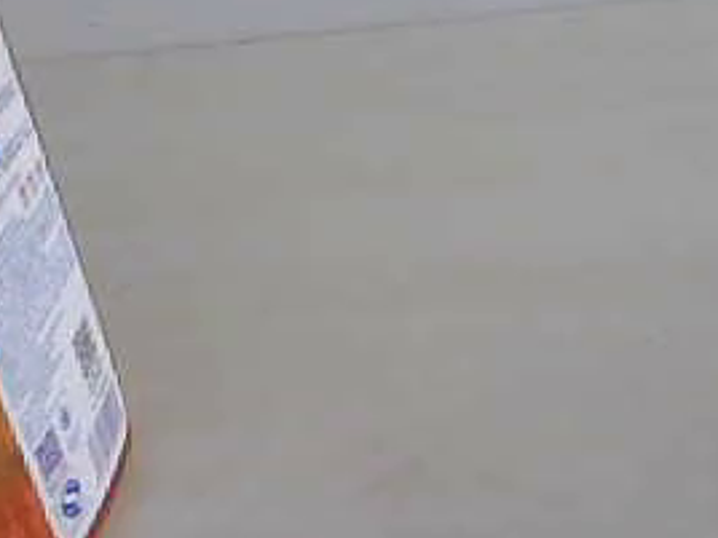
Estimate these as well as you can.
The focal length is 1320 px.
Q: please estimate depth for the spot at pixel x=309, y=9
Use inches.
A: 26.0 inches
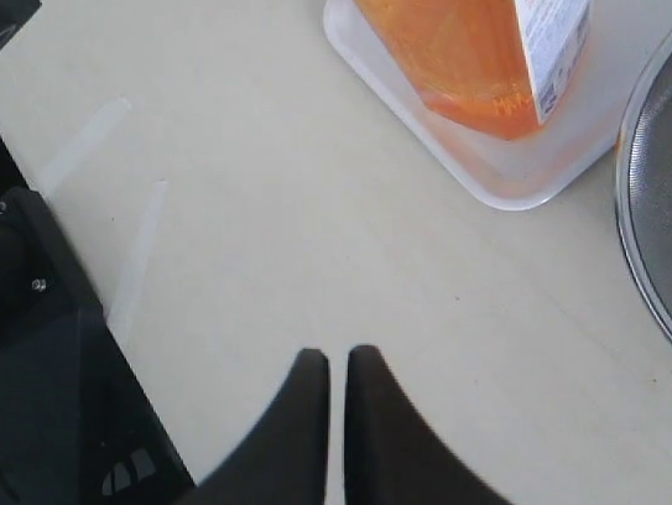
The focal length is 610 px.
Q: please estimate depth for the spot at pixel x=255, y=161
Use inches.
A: 16.0 inches
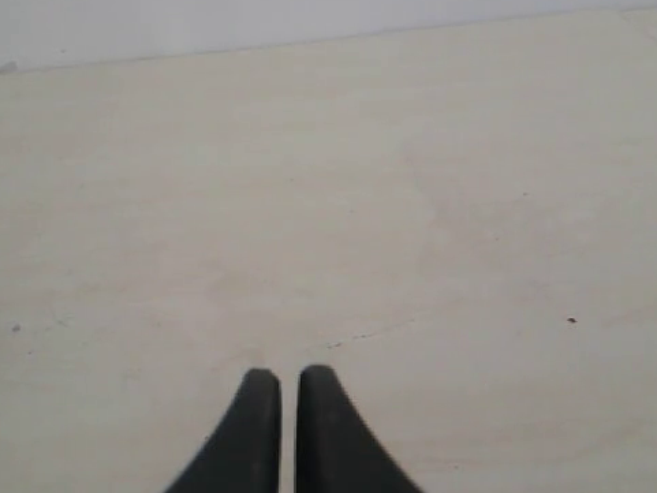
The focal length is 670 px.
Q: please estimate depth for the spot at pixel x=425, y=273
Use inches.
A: 14.9 inches
